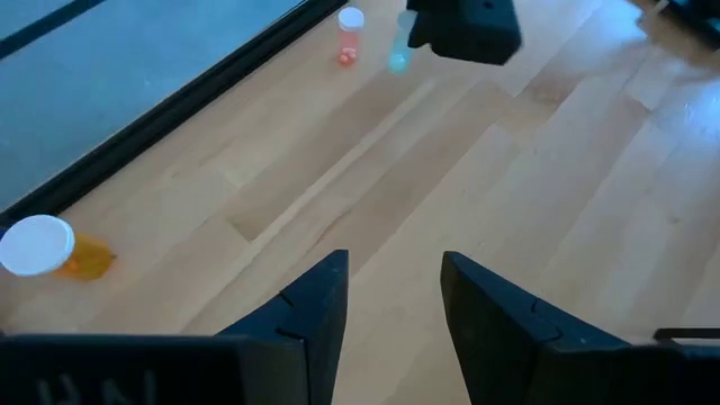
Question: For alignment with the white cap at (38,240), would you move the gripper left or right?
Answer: Left, that's it.

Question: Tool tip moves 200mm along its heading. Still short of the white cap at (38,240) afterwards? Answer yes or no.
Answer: No.

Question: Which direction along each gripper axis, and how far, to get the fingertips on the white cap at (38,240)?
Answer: Shift 261mm left, 64mm down and 155mm forward.

